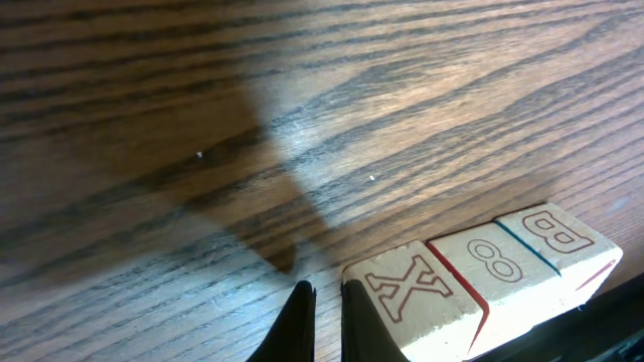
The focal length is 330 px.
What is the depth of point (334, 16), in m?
0.062
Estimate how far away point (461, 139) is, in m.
0.093
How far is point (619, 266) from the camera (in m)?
0.219
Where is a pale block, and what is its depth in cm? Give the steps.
Position in the image: (513, 283)
Opposite edges: (481, 226), (520, 334)
Span in pixels = √((520 − 481)² + (334 − 226)²) = 115 px
Actual span ≈ 3.8 cm
Depth = focal length × actual span ÷ span in pixels = 330 × 3.8 ÷ 115 = 10.9 cm
